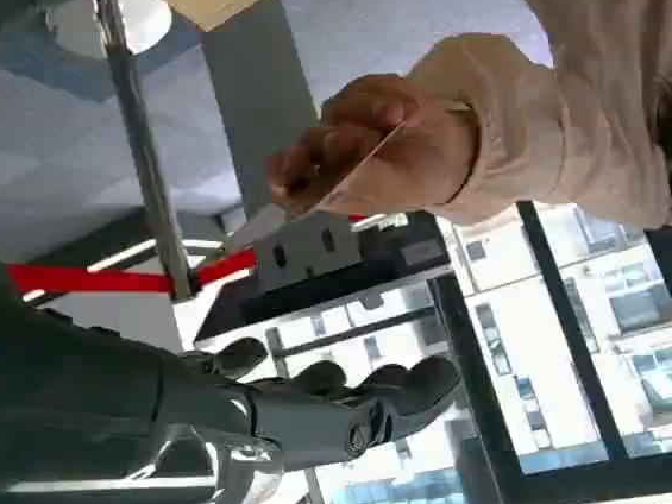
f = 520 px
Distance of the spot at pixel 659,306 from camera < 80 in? no
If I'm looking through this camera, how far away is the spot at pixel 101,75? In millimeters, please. 1699
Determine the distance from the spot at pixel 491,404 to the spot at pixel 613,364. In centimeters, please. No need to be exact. 72
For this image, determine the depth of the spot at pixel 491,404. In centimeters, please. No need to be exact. 318
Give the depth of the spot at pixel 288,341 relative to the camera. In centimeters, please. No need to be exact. 380
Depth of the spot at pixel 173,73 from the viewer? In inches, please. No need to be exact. 71
